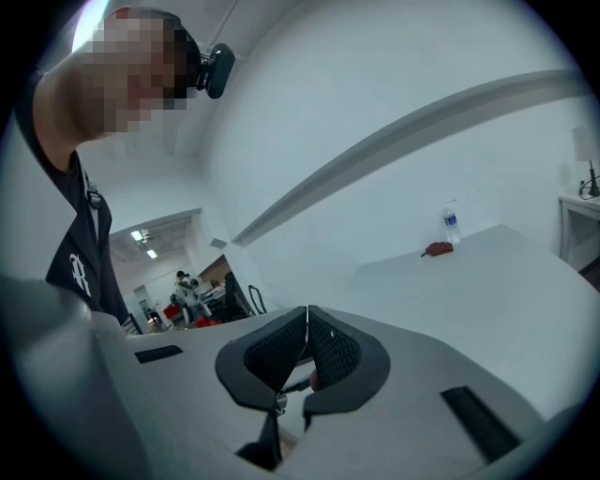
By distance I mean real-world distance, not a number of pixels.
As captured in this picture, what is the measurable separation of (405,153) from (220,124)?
1.610 m

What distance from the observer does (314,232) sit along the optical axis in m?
1.005

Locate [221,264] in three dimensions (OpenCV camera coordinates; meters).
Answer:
(-1.479, 0.494, 2.351)

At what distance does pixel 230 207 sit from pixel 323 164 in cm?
108.1

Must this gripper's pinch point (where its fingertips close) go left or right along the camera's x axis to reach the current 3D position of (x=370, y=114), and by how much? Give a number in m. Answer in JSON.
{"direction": "right", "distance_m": 0.310}

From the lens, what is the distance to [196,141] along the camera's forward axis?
4.321ft

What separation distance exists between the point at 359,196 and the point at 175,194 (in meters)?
1.878

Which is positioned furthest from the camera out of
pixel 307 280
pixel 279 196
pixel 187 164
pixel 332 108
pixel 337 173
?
pixel 187 164

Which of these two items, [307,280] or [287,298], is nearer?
[307,280]

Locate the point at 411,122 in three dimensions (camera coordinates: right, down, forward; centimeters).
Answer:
(52.2, -55.9, 46.9)

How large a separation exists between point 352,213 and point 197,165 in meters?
2.007

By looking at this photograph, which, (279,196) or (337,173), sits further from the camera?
(279,196)

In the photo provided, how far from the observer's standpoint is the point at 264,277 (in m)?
1.560

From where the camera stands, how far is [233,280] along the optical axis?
6.350 ft

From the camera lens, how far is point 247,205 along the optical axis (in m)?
1.160

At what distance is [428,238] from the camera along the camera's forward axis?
0.614 meters

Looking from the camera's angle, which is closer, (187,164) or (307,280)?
(307,280)

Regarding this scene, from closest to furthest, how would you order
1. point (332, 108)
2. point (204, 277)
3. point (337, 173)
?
1. point (332, 108)
2. point (337, 173)
3. point (204, 277)

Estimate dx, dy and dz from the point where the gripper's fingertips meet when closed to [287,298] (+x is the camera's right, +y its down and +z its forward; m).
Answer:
(-0.162, 0.602, 1.342)

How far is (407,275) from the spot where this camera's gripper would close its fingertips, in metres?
0.683

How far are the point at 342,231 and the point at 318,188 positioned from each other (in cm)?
31.4

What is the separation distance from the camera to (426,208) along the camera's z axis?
0.583 m

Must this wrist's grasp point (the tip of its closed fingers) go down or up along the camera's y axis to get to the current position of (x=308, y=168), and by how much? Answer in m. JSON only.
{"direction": "up", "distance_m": 0.437}

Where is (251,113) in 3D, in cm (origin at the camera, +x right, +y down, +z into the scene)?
(-39.0, -94.1, 83.9)

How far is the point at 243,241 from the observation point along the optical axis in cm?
157.5

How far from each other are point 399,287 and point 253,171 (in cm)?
117.3

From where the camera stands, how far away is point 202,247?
8.205 feet
